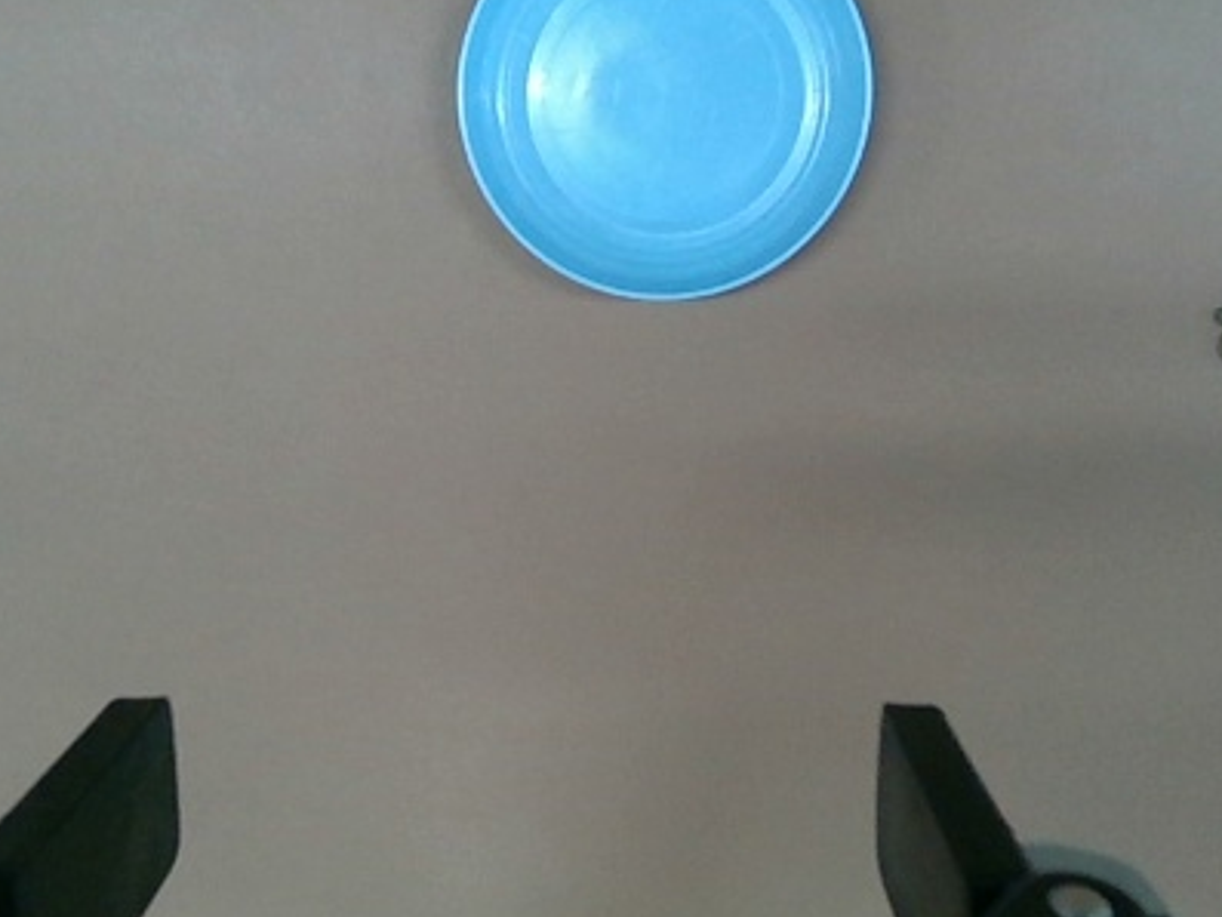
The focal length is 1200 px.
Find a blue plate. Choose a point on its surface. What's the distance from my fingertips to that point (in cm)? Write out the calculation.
Where the fingertips would meet: at (526, 771), depth ~ 16.4 cm
Blue plate: at (663, 53), depth ~ 59.2 cm
Ahead = object depth - fingertip depth = 59.2 - 16.4 = 42.8 cm
Right of the fingertips ~ 4.1 cm
Down from the fingertips ~ -19.5 cm
Total distance = sqrt(ahead**2 + right**2 + down**2) = sqrt(42.8**2 + 4.1**2 + (-19.5)**2) = 47.2 cm
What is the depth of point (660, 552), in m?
0.631
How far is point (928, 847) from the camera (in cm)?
12.8
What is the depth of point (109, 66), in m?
0.610
